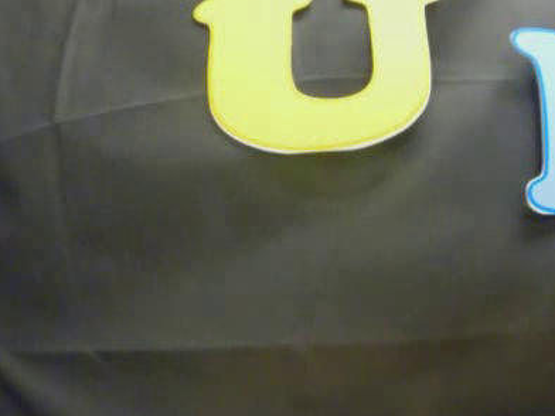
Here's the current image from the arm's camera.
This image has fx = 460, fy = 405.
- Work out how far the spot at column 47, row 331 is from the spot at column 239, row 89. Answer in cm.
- roughly 51.7 cm
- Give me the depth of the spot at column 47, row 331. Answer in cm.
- roughly 66.0 cm
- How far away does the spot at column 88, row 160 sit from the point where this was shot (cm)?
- roughly 65.9 cm
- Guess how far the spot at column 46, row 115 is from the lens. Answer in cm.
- roughly 67.7 cm
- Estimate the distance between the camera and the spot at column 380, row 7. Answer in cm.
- roughly 60.7 cm
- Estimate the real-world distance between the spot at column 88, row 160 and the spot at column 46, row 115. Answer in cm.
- roughly 14.0 cm
